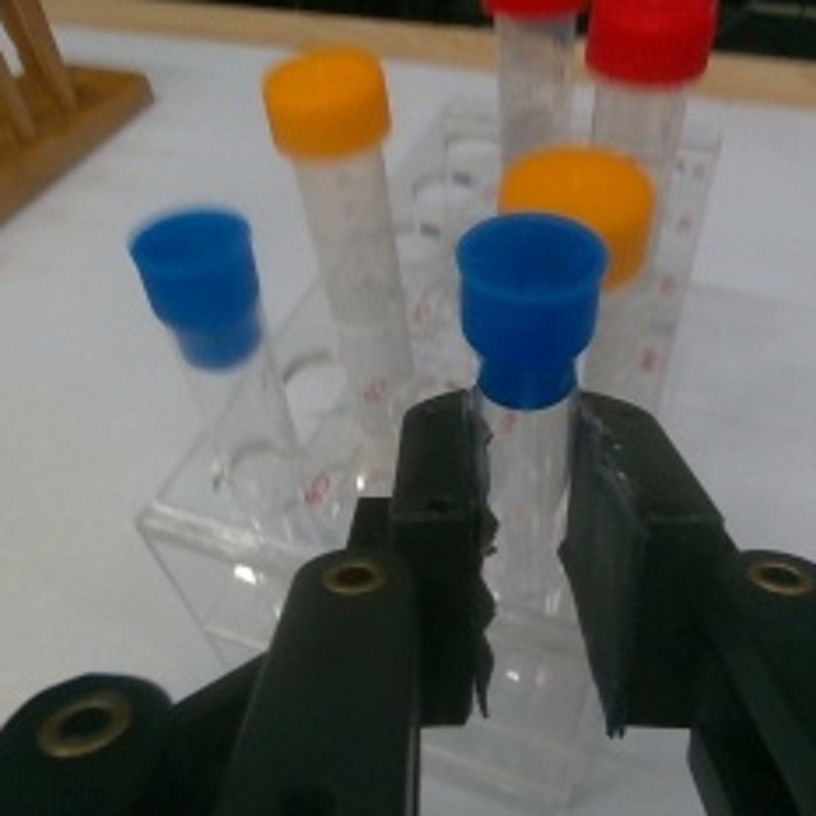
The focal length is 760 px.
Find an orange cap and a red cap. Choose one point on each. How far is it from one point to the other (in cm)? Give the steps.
Orange cap: pixel (327, 85), depth ~ 12.4 cm
Red cap: pixel (653, 36), depth ~ 12.2 cm
Gap in the image plane ~ 5.3 cm
Depth gap = 12.4 - 12.2 = 0.2 cm
Distance = sqrt(gap in the image plane**2 + depth gap**2) = sqrt(5.3**2 + 0.2**2) = 5.3 cm
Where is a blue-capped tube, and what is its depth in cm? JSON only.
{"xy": [534, 257], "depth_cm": 7.0}
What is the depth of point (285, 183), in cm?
33.2
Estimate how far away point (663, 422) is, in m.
0.231
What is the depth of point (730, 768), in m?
0.069
